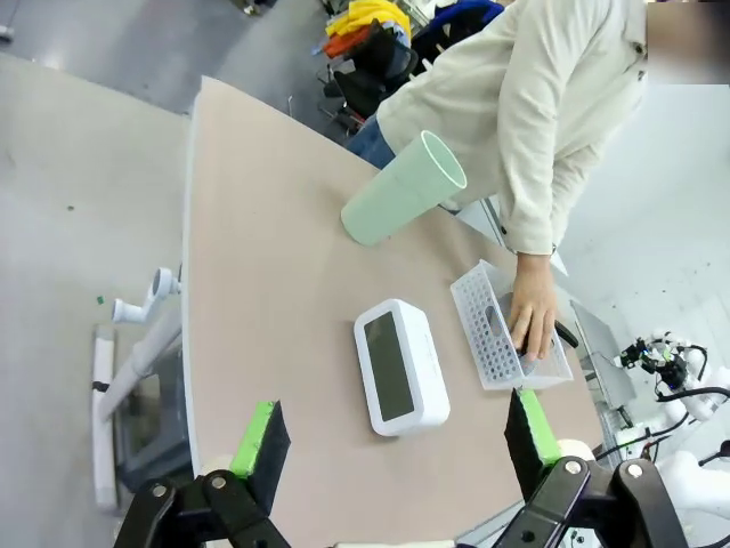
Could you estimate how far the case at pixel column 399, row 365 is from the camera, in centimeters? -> Depth: 40.5 cm.
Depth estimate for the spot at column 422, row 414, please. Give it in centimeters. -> That's 37.1 cm.
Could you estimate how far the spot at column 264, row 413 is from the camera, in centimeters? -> About 12.5 cm.
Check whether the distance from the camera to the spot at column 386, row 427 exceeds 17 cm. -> yes
